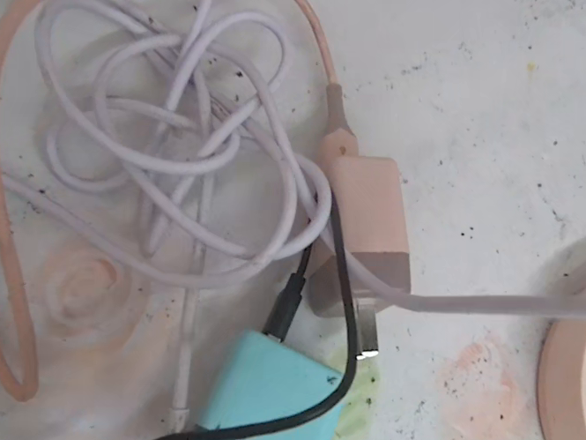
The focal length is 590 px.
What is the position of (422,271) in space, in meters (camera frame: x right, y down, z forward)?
(0.054, 0.020, 0.237)

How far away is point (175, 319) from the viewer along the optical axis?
214mm

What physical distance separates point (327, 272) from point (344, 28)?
4.32 inches

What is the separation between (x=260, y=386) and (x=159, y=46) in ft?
0.403

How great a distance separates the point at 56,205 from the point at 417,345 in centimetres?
13.7

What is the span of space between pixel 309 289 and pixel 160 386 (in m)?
0.059

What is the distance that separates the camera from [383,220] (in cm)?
19.5

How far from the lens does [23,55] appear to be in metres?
0.227

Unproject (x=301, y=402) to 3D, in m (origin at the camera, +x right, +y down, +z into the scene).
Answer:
(0.004, 0.054, 0.186)

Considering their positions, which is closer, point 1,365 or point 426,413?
point 1,365

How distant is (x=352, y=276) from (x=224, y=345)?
0.057 meters

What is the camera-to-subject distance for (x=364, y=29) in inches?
10.23

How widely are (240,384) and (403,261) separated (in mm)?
63

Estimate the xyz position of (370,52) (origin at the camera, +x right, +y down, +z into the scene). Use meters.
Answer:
(0.035, -0.066, 0.258)

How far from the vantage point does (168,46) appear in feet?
0.770

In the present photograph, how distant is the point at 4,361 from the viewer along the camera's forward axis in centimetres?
20.1

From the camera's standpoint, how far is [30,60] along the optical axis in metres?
0.227

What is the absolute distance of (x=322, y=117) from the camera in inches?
9.66

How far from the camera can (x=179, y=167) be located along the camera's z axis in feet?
0.621
